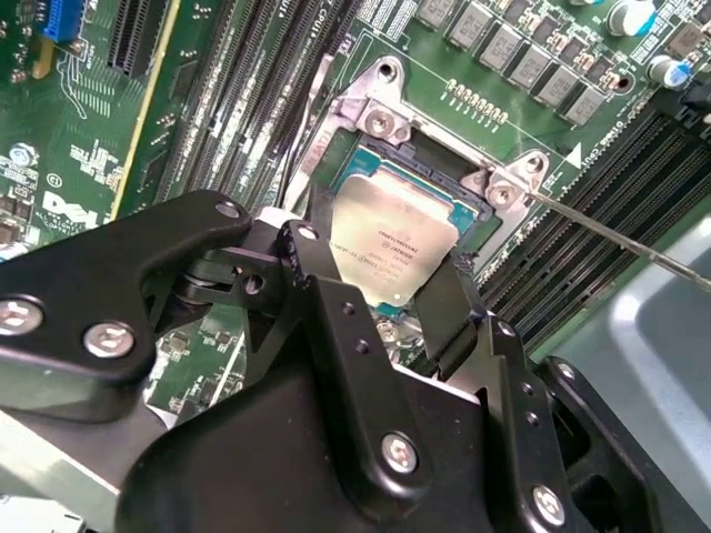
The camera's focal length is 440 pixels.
Input: How far are the cpu near 393,233 and the thin lever rod near 607,231 from each other?
Output: Looks like 0.062 meters.
Input: dist the surface at 394,294 to the surface at 371,78?
Output: It's about 0.073 meters.
Input: closer one? the cpu near 393,233 / the thin lever rod near 607,231
Output: Going with the thin lever rod.
Input: Using depth, how far is the surface at 584,30 from the surface at 63,80?
Output: Roughly 0.154 meters in a straight line.
Input: Range to the surface at 63,80?
Output: Roughly 0.134 meters from the viewpoint.
